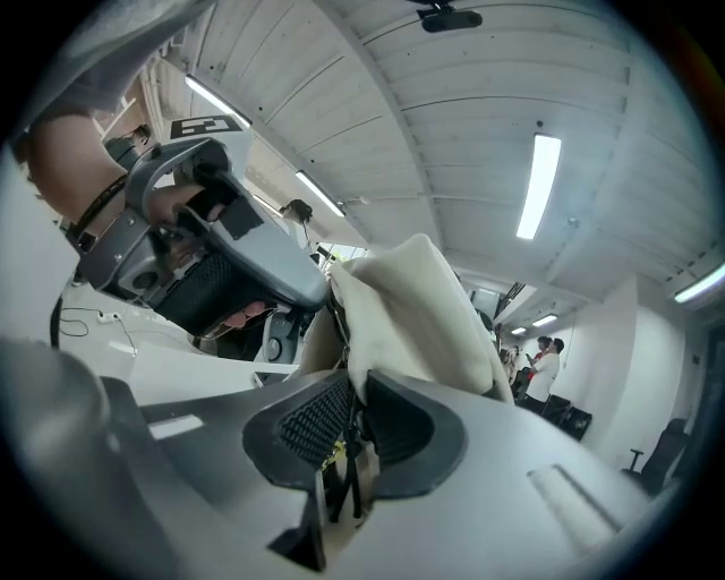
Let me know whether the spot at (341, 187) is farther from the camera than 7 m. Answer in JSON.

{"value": false}

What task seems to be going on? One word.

Unzipping

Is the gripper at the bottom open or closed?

The gripper looks mostly closed, with its black fingertips almost together.

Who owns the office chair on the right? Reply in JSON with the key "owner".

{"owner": "can't tell from the photo"}

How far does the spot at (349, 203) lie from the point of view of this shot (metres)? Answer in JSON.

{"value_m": 3.15}

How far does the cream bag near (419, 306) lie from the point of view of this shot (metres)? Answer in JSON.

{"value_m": 0.13}

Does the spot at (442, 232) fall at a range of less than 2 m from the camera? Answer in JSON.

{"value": false}

